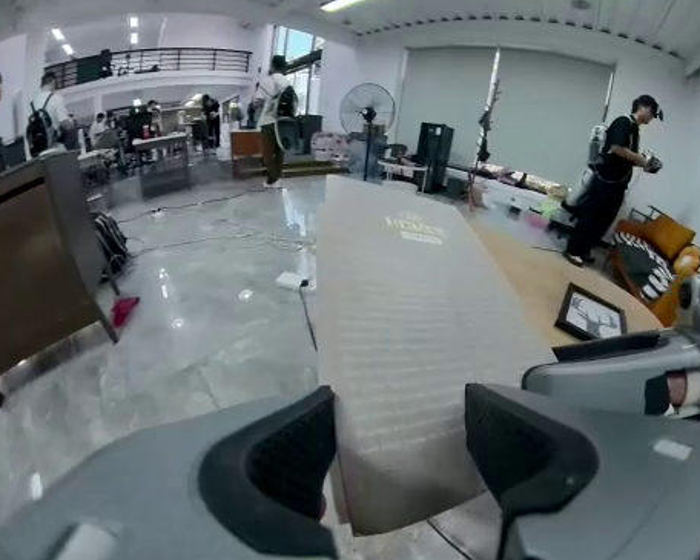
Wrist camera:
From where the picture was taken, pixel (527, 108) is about 7 feet away.
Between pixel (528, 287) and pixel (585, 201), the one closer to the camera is pixel (528, 287).
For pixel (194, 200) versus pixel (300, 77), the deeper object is pixel (300, 77).
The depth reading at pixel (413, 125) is 12 feet.
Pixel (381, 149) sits 13 feet from the camera.
